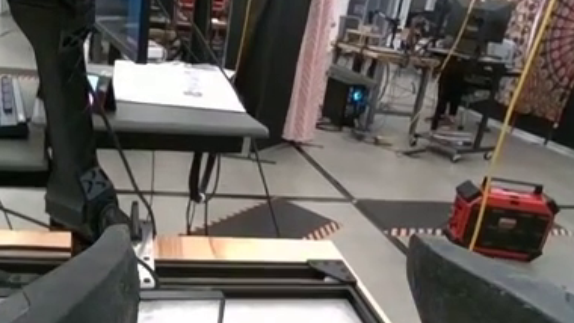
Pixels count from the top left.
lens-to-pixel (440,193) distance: 3.86 metres.
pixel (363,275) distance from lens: 2.49 metres.
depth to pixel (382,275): 2.53 metres.
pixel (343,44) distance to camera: 5.22 metres.
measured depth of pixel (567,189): 4.46 metres.
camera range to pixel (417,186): 3.93 metres.
